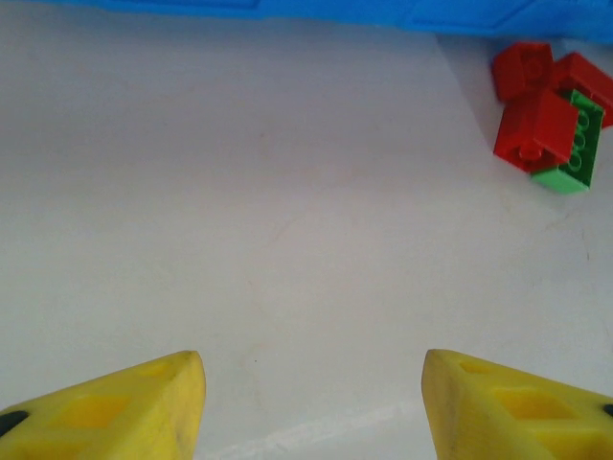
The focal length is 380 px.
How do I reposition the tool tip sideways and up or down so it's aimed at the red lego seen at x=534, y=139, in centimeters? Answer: 13.6 centimeters to the right; 2.3 centimeters up
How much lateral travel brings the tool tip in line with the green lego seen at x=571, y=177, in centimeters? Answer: 17.1 centimeters to the right
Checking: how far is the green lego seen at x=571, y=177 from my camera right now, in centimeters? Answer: ~24.5 centimeters
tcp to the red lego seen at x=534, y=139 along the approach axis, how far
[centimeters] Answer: ~16.1 centimeters
